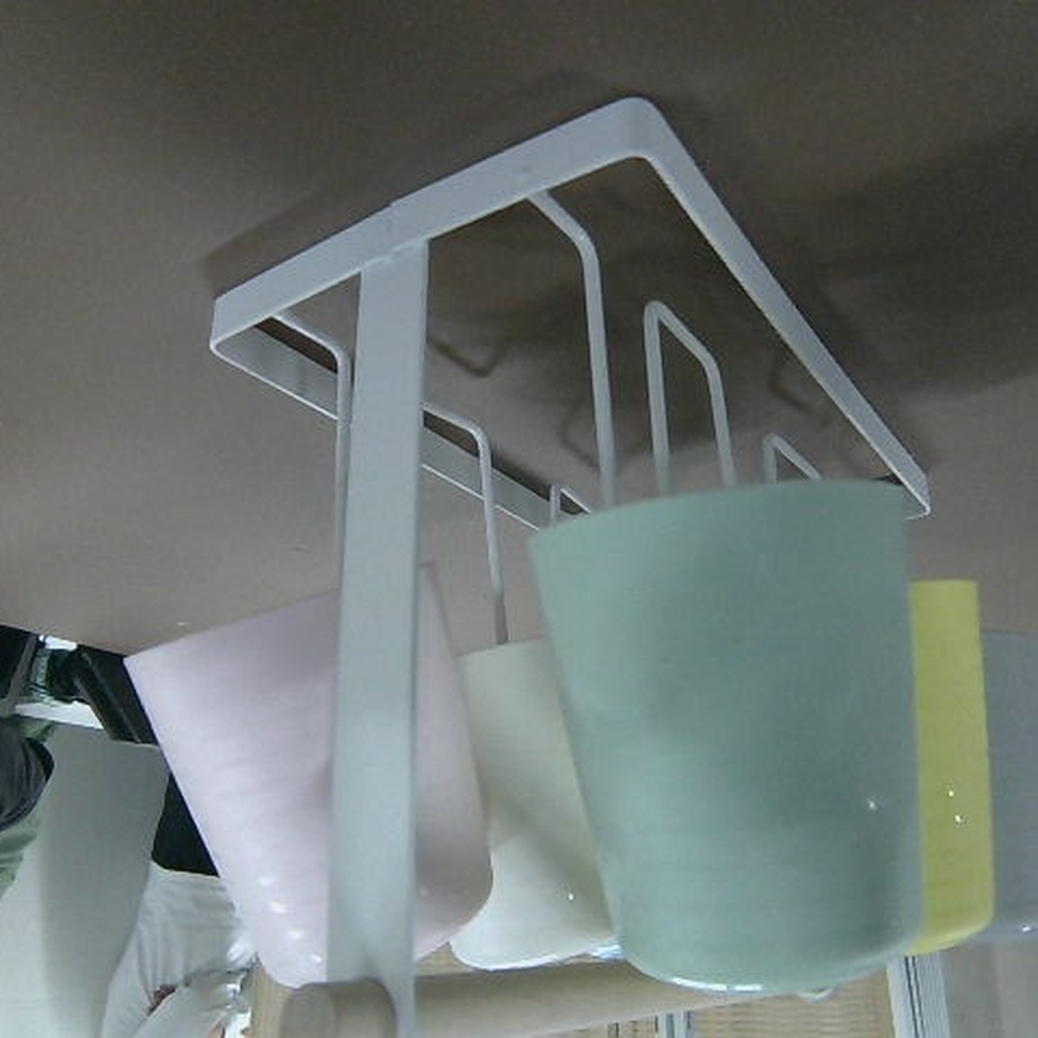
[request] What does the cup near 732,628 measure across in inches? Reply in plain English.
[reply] The cup near 732,628 measures 2.4 inches across.
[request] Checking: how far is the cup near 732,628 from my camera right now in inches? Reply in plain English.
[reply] The cup near 732,628 lies at roughly 6.6 inches from the camera.
